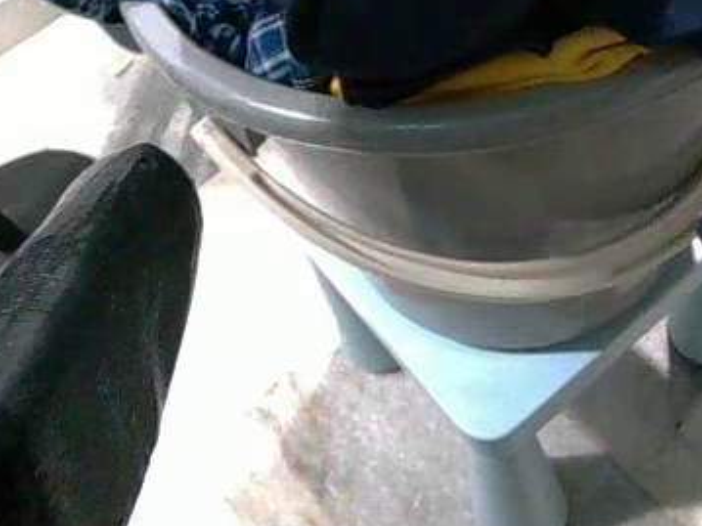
How far away does point (190, 263) sit from the point where this was shot? No need to be exact.
=> 4 in.
How much is the distance from the small stool near (521, 395) to point (190, 263)? No need to be exact.
=> 18 in.
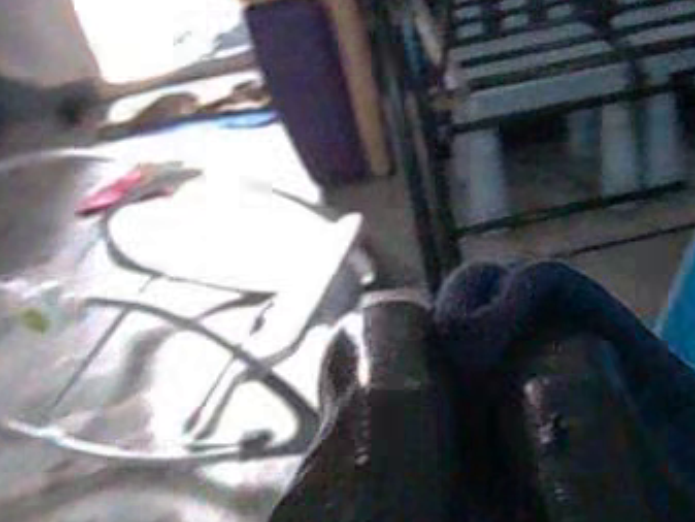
How far away does point (229, 512) sit from the point where this was shot? No need to be exact.
=> 42 in.
How much is the distance from point (135, 405) to point (229, 512)? No need to be exact.
=> 12 in.
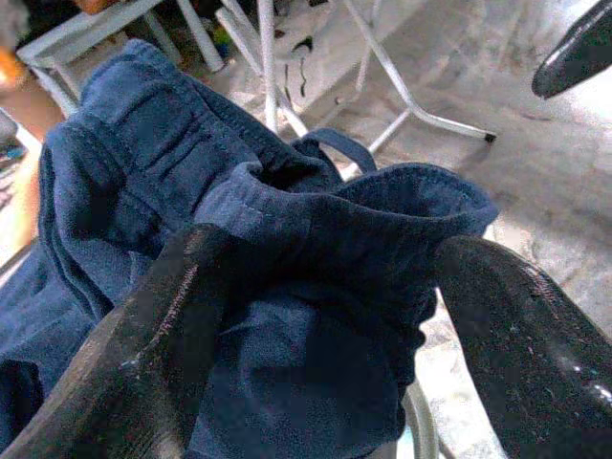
How far away does point (98, 92) sit from the point where this was shot? No need to be exact.
=> 5 in.
How much is the distance from point (454, 194) to point (300, 430)? No need to be exact.
=> 4 in.
